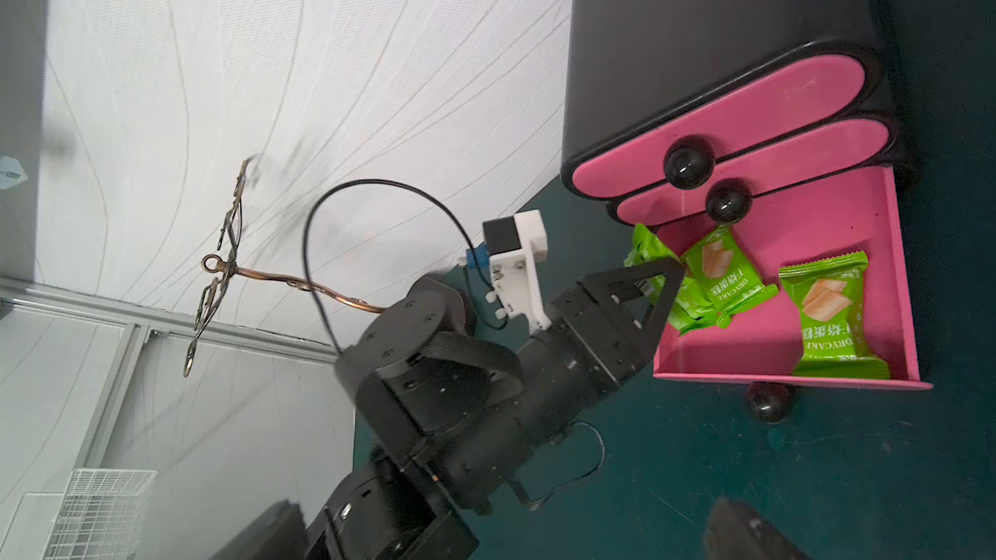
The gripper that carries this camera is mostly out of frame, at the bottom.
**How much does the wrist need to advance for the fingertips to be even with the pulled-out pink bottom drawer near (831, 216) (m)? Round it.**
0.26

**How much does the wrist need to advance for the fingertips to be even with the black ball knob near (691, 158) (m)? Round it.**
0.21

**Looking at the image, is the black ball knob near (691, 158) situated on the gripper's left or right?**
right

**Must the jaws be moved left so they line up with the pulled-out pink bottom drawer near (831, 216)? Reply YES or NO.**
NO.

